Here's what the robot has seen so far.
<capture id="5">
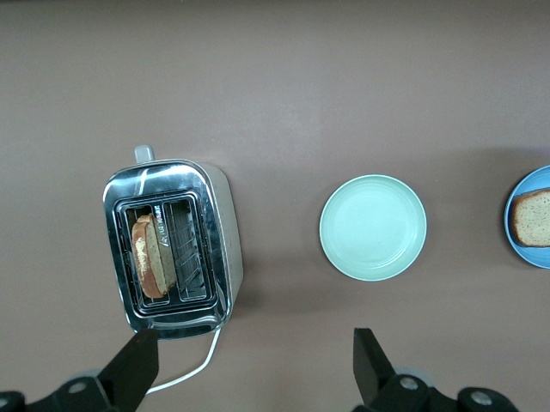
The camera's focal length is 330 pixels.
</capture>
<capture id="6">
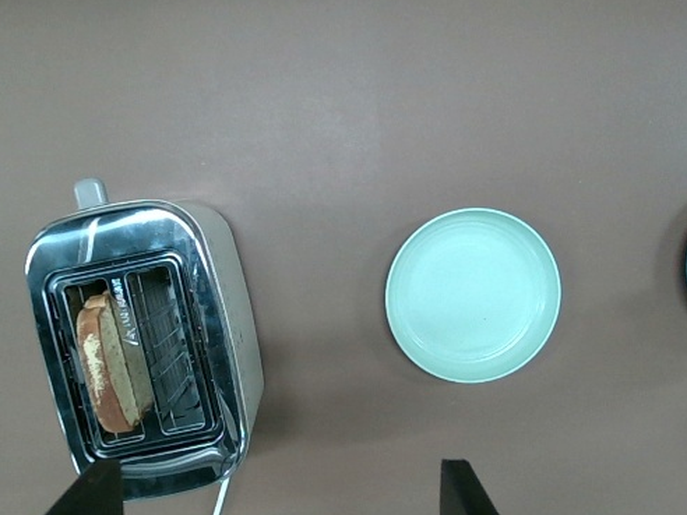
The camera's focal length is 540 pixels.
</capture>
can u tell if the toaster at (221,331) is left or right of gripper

left

